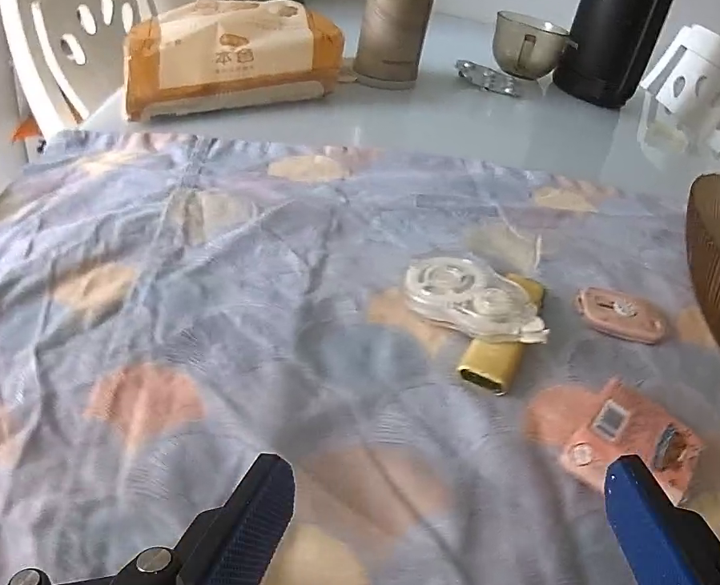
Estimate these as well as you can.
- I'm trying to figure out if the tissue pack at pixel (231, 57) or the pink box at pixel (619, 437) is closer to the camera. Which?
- the pink box
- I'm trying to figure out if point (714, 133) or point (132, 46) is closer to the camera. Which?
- point (132, 46)
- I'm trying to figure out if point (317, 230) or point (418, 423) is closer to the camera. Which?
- point (418, 423)
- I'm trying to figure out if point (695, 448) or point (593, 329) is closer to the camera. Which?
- point (695, 448)
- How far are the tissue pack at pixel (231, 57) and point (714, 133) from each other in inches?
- about 31 inches
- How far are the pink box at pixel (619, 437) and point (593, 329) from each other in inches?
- about 3 inches
